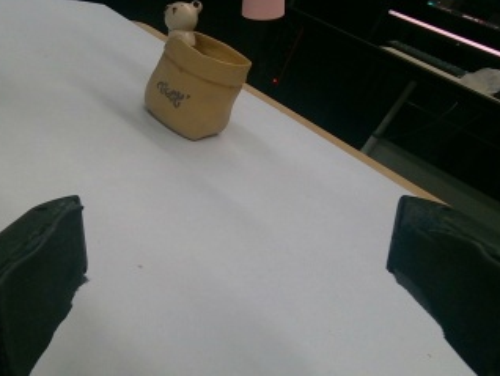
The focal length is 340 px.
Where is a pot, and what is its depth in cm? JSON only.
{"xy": [194, 95], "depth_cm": 29.3}
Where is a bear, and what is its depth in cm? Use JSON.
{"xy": [183, 19], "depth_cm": 28.1}
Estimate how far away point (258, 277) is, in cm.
20.7
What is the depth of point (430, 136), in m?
1.541
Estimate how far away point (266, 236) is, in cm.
24.2
